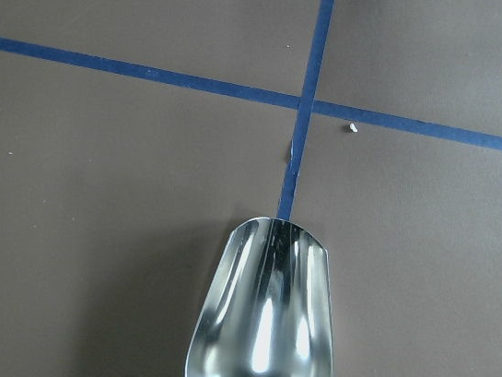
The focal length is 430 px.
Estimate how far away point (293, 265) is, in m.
0.302
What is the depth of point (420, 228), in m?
0.320
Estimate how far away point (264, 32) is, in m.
0.327
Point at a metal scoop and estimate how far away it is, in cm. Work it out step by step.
Pixel: (263, 323)
Edge pixels: (206, 297), (329, 297)
Size in pixels = 329 - 206 = 123 px
Real size ~ 8.8 cm
Distance = focal length * real size / size in pixels = 430 * 8.8 / 123 = 30.8 cm
